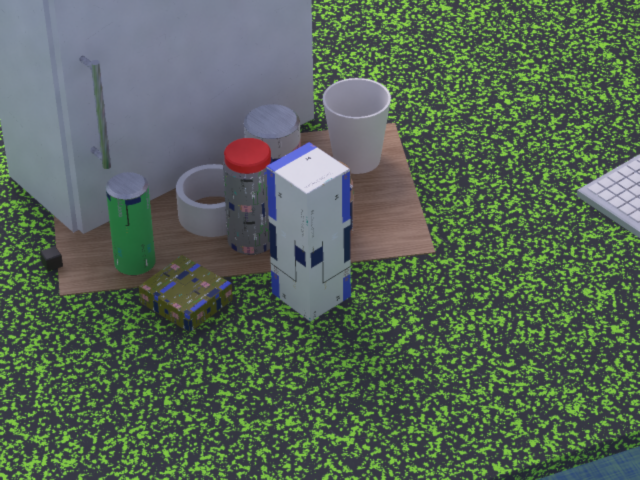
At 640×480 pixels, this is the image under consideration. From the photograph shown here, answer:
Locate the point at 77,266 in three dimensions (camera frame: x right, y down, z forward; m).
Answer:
(-0.313, 0.034, 2.431)

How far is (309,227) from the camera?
2250 millimetres

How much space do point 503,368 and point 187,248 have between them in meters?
0.456

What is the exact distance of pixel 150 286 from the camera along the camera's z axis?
2.355 m

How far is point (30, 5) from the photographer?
89.87 inches

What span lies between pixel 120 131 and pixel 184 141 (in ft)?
0.382

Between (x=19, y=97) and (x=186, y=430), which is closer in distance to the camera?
(x=186, y=430)

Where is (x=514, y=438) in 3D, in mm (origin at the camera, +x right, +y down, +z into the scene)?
(226, 231, 2190)

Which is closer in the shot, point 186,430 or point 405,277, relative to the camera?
point 186,430

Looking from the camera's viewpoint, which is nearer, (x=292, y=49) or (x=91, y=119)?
(x=91, y=119)

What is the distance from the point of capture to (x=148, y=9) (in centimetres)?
234.8

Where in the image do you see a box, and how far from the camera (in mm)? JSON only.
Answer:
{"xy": [309, 230], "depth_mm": 2253}

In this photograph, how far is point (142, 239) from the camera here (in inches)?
93.57

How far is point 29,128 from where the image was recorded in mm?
2450

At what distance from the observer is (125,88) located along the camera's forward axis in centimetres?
239.1

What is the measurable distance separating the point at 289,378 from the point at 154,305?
20.8 cm

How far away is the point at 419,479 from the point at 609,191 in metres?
0.569

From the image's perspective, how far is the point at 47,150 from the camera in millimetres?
2434
